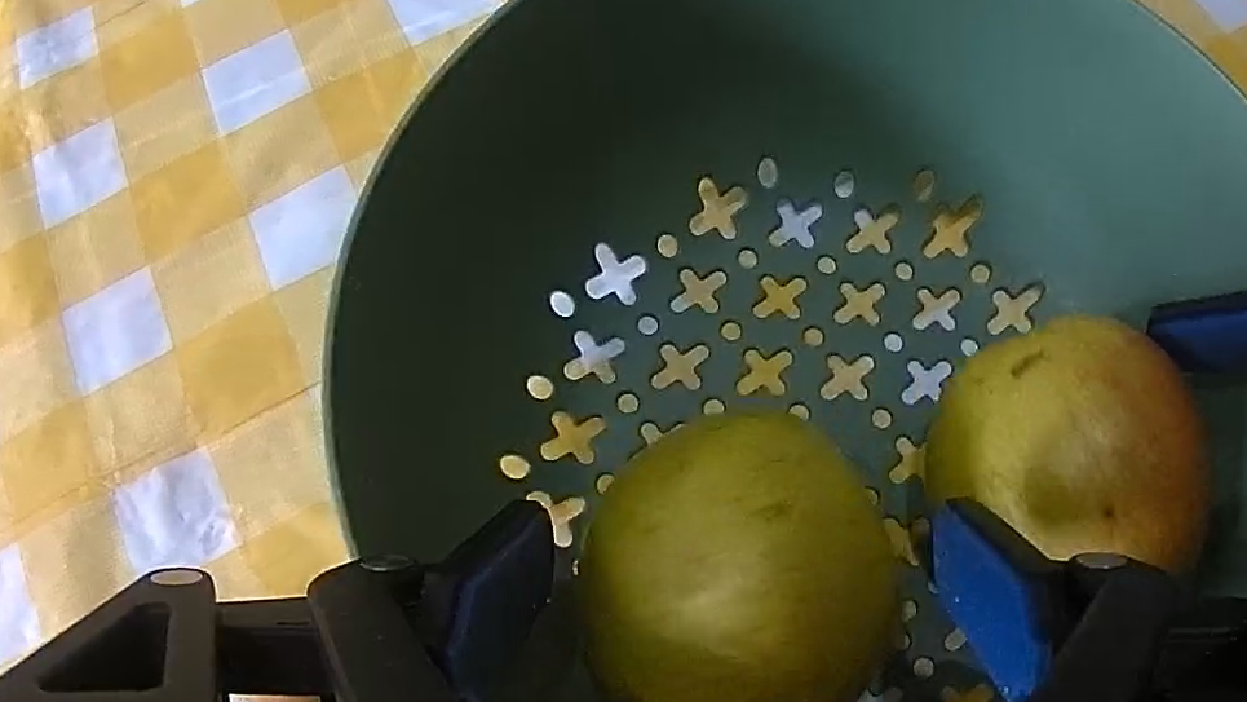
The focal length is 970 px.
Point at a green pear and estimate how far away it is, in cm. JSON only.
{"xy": [739, 591], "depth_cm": 14.8}
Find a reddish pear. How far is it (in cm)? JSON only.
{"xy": [1069, 442], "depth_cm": 17.8}
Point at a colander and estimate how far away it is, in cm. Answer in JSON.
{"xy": [998, 48], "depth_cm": 21.8}
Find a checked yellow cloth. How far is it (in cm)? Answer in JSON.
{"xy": [93, 74], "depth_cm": 25.1}
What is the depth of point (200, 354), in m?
0.22
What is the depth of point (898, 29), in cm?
22.0
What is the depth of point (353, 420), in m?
0.14
